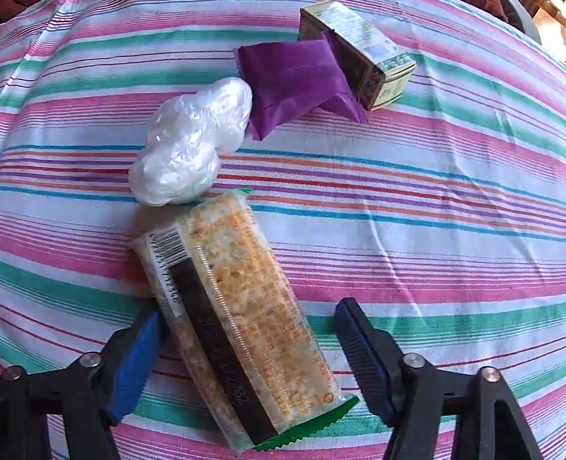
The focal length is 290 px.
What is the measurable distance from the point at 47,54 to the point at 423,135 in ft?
1.045

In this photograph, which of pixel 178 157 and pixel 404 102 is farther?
pixel 404 102

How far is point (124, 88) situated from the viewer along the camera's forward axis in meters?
0.145

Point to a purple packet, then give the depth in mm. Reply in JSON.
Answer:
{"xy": [290, 83], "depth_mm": 118}

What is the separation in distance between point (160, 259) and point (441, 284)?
0.427 feet

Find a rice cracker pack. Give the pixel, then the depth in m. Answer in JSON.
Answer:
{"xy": [238, 328], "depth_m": 0.098}

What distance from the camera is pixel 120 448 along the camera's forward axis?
0.092 meters

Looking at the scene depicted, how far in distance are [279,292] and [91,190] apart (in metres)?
0.109

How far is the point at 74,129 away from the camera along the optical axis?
13.5cm

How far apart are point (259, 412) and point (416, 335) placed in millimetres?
79

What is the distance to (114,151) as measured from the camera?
13.3cm

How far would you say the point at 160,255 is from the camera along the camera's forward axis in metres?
0.107

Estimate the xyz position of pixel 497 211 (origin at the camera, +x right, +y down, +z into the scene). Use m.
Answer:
(0.131, -0.010, 0.141)

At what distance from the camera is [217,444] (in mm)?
99

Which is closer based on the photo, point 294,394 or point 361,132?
point 294,394

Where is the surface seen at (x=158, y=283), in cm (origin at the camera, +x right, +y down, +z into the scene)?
(-4.8, 2.1, 10.4)

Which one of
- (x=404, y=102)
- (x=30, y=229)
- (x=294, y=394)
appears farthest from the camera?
(x=404, y=102)

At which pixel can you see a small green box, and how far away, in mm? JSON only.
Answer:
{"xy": [361, 50], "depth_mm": 128}

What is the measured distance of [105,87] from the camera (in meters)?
0.145

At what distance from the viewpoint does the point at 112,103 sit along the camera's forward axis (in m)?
0.141
